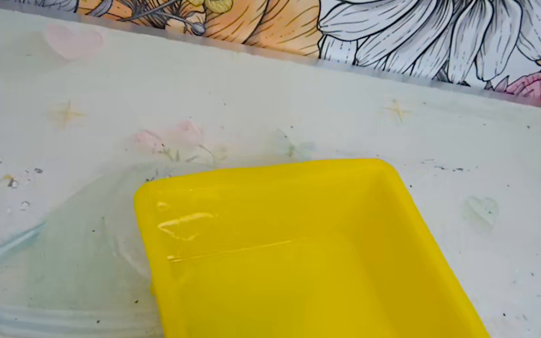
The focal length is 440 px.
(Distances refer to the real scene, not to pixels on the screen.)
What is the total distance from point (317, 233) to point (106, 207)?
0.161 m

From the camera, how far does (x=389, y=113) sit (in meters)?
0.491

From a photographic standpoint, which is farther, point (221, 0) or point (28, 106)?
point (221, 0)

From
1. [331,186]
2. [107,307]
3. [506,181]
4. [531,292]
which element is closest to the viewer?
[107,307]

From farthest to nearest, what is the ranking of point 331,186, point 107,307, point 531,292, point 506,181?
1. point 506,181
2. point 531,292
3. point 331,186
4. point 107,307

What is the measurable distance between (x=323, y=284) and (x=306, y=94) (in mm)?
217

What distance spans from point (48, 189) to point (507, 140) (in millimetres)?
468

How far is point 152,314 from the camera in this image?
0.288 metres

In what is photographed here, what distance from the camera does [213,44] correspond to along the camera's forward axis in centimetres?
52.9

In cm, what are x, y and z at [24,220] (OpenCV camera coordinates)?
(-17.2, 3.6, 31.7)

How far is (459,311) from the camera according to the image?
0.816ft

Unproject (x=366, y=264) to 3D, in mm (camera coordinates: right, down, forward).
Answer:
(75, 71, 337)

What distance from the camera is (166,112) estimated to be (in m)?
0.419

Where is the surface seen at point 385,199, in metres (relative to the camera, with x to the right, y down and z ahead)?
(0.082, 0.022, 0.314)

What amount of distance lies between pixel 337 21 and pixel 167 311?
0.405 metres

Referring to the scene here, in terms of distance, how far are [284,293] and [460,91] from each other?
412 mm

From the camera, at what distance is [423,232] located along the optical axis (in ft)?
0.931

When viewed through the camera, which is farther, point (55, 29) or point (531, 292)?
point (55, 29)

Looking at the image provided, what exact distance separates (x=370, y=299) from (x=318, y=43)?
32.0 cm

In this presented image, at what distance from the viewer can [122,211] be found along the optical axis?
0.339m

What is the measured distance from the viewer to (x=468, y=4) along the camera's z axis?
522 millimetres

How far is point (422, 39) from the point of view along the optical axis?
1.802 ft

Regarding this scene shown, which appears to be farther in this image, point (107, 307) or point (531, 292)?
point (531, 292)
